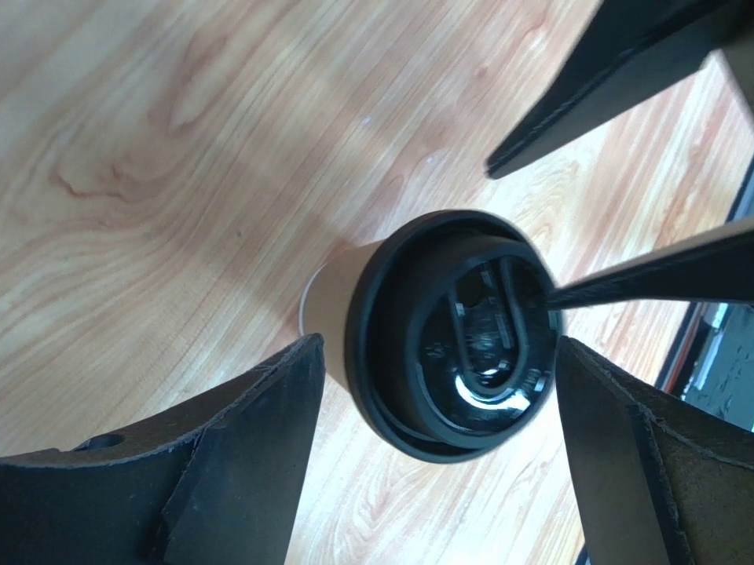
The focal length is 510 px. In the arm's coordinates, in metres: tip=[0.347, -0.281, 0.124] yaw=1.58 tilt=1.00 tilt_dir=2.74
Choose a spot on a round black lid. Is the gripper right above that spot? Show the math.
Round black lid: at (453, 328)
Spot straight below the gripper: (425, 349)
Offset right in the picture ≈ 0.010 m
Offset up in the picture ≈ 0.006 m
Picture right, in the arm's axes = (cos(yaw), sin(yaw)) = (cos(1.58), sin(1.58)) = (-0.009, 1.000)
Picture up, in the arm's axes = (-sin(yaw), cos(yaw)) = (-1.000, -0.009)
Move = offset right × picture right + offset up × picture up = 0.010 × (-0.009, 1.000) + 0.006 × (-1.000, -0.009) = (-0.006, 0.010) m
Target = tip + move = (0.347, -0.281) + (-0.006, 0.010) = (0.341, -0.271) m
Distance to move = √((-0.006)² + 0.010²) = 0.012 m
Lined up (within 0.02 m)? 0.012 < 0.02, so yes
